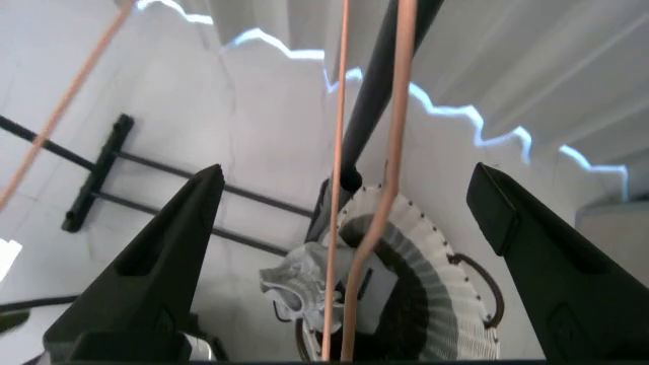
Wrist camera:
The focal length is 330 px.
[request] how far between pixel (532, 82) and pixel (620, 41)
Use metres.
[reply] 0.221 meters
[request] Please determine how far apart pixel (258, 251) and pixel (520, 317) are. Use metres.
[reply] 0.879 meters
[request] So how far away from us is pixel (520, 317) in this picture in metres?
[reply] 1.056 meters
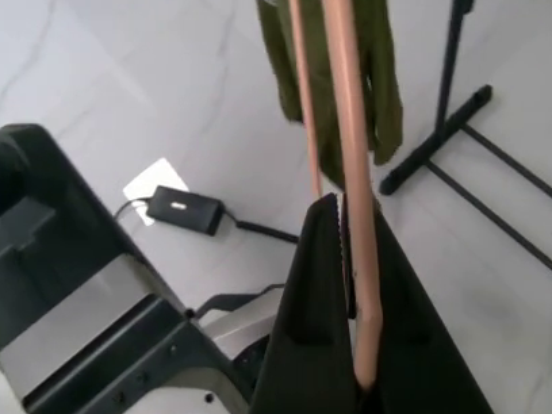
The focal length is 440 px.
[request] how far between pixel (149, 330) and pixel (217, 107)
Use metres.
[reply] 1.054 meters
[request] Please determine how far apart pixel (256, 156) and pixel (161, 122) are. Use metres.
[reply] 0.335 meters
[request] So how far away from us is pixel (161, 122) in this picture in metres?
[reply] 1.381 meters
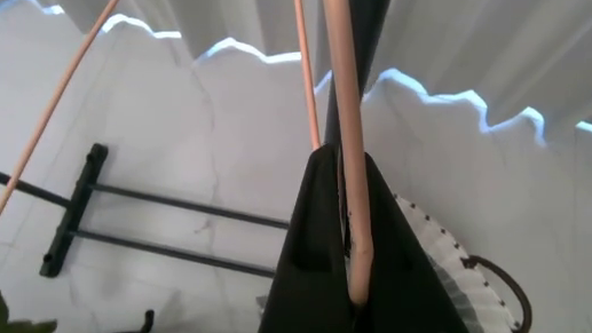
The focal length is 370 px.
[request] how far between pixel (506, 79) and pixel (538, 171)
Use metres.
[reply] 0.332 meters
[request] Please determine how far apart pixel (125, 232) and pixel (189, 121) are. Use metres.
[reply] 0.393 meters
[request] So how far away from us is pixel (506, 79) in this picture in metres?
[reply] 1.050 meters
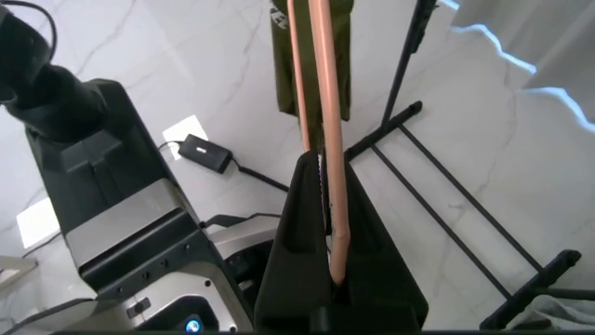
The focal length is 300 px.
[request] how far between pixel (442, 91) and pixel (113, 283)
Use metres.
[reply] 1.292 meters
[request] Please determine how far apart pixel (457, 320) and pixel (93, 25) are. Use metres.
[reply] 2.059 meters
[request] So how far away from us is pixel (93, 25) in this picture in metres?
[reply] 1.532 meters
